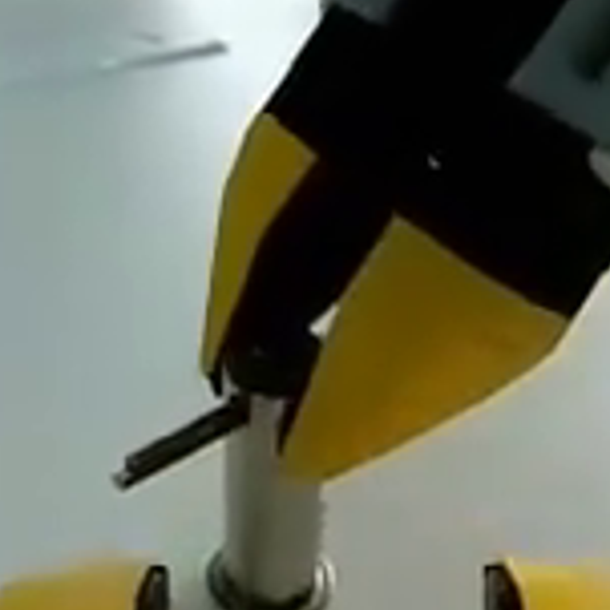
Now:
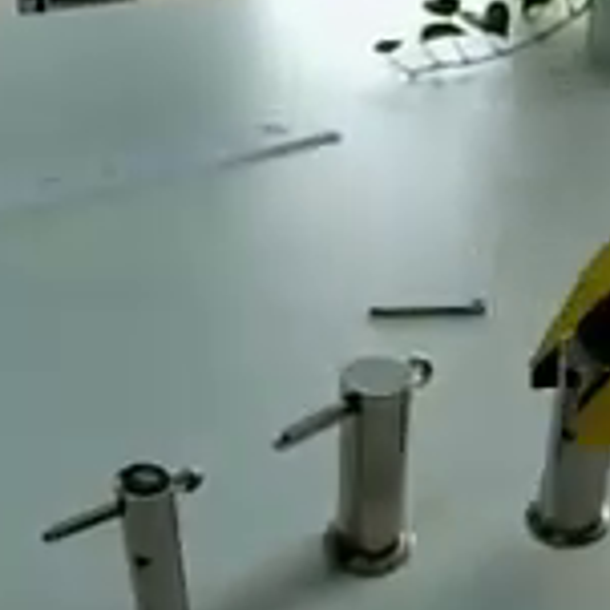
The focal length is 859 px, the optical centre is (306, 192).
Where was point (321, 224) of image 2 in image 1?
[192, 138]
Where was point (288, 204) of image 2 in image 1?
[159, 117]
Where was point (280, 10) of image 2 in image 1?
out of view
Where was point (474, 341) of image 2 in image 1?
hidden
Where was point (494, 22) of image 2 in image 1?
out of view
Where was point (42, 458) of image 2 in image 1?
out of view
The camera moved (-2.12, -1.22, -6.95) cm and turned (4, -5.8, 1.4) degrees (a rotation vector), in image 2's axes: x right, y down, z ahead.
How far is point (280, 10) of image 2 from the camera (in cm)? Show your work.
Match in image 1: out of view, so can't triangulate
Depth ≈ 106.4 cm
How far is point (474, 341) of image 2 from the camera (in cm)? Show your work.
Match in image 1: hidden, so can't triangulate
Depth ≈ 35.5 cm
